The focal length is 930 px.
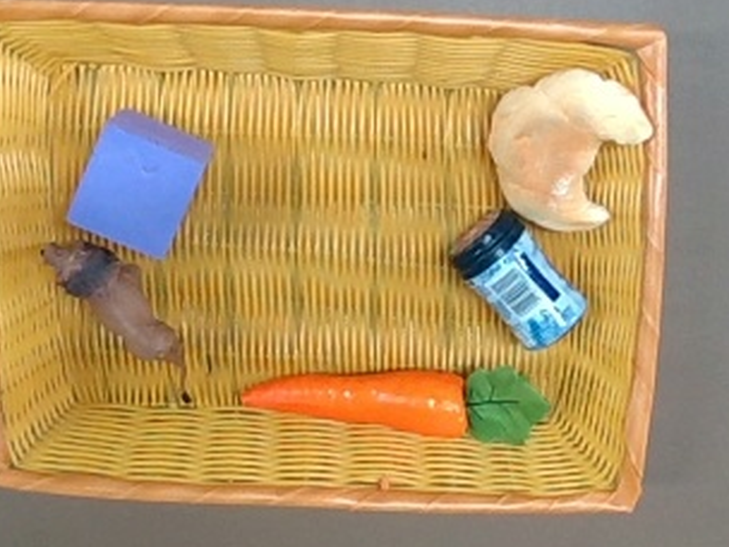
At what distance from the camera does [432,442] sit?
0.585m

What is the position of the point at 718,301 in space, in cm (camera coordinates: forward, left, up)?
(59.5, -22.7, -1.8)

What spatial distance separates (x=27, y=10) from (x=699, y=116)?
399 mm

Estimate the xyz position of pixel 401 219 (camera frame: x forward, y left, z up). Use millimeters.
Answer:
(581, -23, 34)

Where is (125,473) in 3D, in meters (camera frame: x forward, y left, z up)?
(0.555, 0.142, -0.119)

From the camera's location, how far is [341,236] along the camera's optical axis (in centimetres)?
58.3

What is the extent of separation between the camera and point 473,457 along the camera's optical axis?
57.8 cm

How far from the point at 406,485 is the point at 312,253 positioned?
154 millimetres

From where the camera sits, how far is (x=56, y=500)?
619mm

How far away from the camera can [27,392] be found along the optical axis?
0.564 meters

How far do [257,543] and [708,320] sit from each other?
33.0cm

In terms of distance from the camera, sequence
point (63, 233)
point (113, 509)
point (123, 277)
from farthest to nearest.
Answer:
point (113, 509) → point (63, 233) → point (123, 277)

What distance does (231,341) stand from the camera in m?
0.596

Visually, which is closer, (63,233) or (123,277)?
(123,277)

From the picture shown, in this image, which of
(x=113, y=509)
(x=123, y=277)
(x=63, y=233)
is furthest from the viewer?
(x=113, y=509)

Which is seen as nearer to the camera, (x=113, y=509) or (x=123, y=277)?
(x=123, y=277)

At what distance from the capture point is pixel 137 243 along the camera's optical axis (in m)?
0.523

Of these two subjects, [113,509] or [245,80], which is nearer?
[245,80]

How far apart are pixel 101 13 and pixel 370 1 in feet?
0.527

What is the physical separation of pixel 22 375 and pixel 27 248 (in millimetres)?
77

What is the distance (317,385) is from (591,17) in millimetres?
282

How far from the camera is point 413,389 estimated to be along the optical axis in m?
0.579

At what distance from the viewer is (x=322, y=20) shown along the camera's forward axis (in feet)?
1.628
